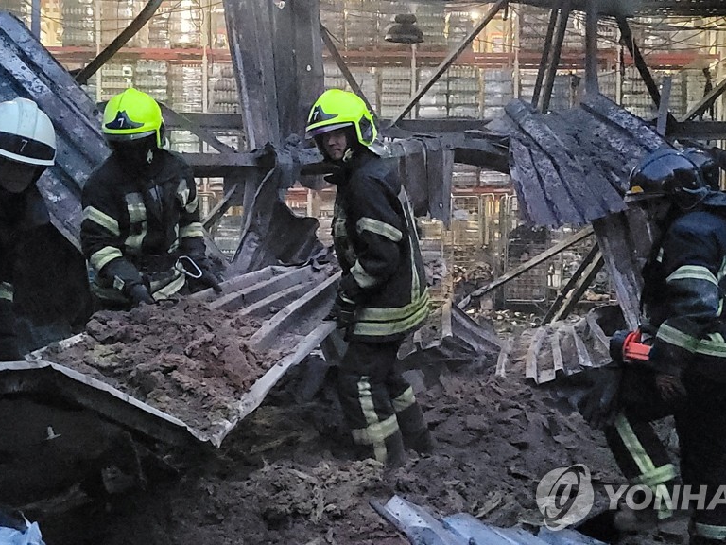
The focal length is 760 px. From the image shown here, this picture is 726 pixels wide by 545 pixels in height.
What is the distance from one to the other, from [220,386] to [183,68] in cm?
1479

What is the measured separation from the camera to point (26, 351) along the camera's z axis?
4.41m

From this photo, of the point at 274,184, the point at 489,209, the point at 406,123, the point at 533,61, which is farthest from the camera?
the point at 533,61

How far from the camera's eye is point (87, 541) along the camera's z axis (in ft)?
11.1

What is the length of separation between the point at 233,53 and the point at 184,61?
10.5 metres

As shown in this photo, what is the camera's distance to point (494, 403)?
5.36m

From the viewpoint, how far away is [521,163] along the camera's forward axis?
6.98 m

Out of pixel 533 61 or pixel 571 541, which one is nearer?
pixel 571 541

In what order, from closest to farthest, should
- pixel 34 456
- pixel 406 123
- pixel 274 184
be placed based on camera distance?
pixel 34 456 < pixel 274 184 < pixel 406 123

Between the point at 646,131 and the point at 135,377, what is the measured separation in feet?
18.6

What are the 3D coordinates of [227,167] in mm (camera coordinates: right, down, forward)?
(-1046, -807, 5960)

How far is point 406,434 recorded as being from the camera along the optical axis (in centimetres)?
449

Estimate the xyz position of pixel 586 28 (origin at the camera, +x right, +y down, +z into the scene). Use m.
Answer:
(2.43, -2.65, 8.23)

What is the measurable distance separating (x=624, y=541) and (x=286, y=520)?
1.84 metres

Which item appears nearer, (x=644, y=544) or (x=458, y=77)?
(x=644, y=544)

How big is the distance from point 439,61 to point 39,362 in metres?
15.9

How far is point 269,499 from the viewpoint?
3537 mm

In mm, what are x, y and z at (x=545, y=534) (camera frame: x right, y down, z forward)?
(845, 1207, 3499)

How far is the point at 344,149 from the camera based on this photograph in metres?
3.97

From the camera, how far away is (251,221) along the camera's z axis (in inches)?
232

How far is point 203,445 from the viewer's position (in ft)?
9.29

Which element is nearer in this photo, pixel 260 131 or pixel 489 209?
pixel 260 131

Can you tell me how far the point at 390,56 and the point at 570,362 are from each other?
12.5m
